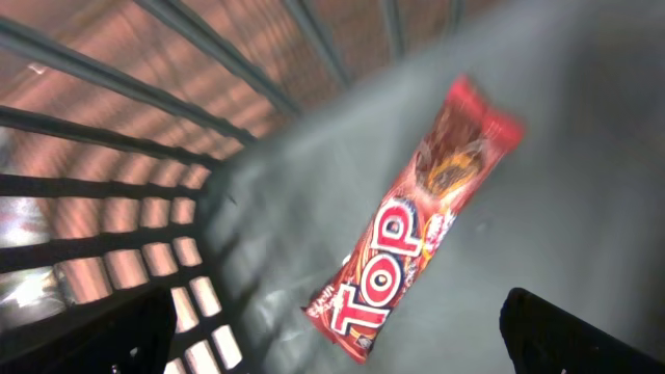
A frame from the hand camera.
Along the gripper's pointing direction, would the red snack packet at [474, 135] lie beyond a 86 millimetres advance? True or false?
true

If the end effector should aim straight at the red snack packet, what in-plane move is needed?
right by 86 millimetres and up by 10 millimetres

